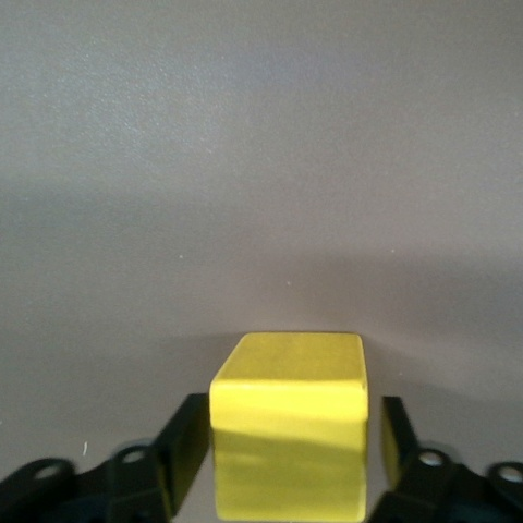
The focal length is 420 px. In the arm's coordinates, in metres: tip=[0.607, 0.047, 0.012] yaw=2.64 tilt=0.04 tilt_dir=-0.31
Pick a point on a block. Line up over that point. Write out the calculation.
Block: at (290, 392)
Going straight down, the gripper lands at: (297, 416)
Offset right in the image ~ 0.001 m
Offset up in the image ~ 0.023 m
Image right, in the arm's axes = (cos(yaw), sin(yaw)) = (cos(2.64), sin(2.64)) = (-0.877, 0.481)
Image up, in the arm's axes = (-sin(yaw), cos(yaw)) = (-0.481, -0.877)
Move = offset right * image right + offset up * image up = 0.001 * (-0.877, 0.481) + 0.023 * (-0.481, -0.877) = (-0.012, -0.020) m
New position = tip + move = (0.607, 0.047) + (-0.012, -0.020) = (0.595, 0.027) m
Distance to move = sqrt((-0.012)**2 + (-0.020)**2) = 0.023 m
Already lined up (within 0.02 m)? 0.023 >= 0.02, so no
